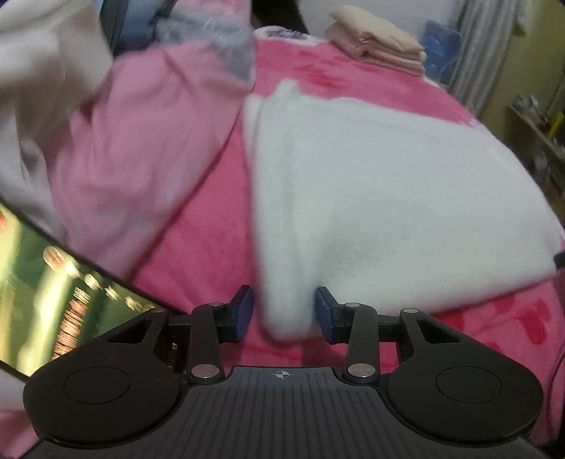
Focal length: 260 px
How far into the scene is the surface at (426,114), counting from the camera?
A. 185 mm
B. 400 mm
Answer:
B
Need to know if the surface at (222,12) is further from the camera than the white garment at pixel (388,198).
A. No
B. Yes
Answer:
B
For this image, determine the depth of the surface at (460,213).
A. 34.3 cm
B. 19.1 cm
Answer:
B
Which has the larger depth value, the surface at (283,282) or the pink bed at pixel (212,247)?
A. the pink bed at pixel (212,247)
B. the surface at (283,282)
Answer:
A
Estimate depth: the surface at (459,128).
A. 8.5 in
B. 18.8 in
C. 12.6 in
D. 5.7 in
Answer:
C
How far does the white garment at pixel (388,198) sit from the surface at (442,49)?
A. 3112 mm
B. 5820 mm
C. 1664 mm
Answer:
C
